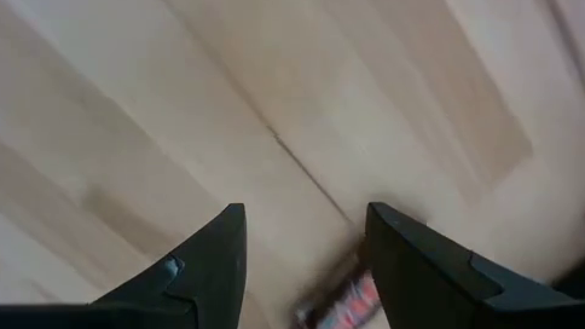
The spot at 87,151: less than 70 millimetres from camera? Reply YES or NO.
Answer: NO
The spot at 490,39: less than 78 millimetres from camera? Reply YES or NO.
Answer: NO
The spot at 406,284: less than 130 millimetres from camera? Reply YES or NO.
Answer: YES
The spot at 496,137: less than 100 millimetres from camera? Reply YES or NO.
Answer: NO
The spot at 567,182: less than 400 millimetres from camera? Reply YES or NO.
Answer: YES
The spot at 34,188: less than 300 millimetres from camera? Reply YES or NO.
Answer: YES
